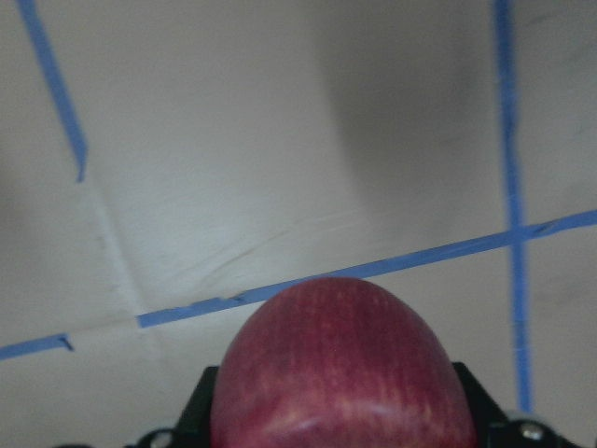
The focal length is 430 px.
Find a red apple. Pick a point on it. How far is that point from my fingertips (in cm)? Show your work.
Where the fingertips would meet: pixel (333, 383), depth ≈ 16.0 cm
Red apple: pixel (334, 366), depth ≈ 10.9 cm
Forward = object depth - fingertip depth = 10.9 - 16.0 = -5.1 cm
Right of the fingertips ≈ -0.3 cm
Down from the fingertips ≈ -2.3 cm
Total distance = √(forward² + right² + down²) = √((-5.1)² + (-0.3)² + (-2.3)²) = 5.6 cm
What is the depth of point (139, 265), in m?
0.277
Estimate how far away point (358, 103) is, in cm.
24.3
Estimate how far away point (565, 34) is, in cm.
23.1
